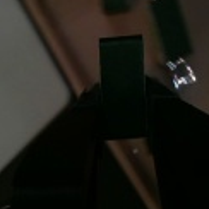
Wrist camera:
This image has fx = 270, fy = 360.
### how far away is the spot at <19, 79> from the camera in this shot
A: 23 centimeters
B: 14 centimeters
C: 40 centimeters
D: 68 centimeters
A

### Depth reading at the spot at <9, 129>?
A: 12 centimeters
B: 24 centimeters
B

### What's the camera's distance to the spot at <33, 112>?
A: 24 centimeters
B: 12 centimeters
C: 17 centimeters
A

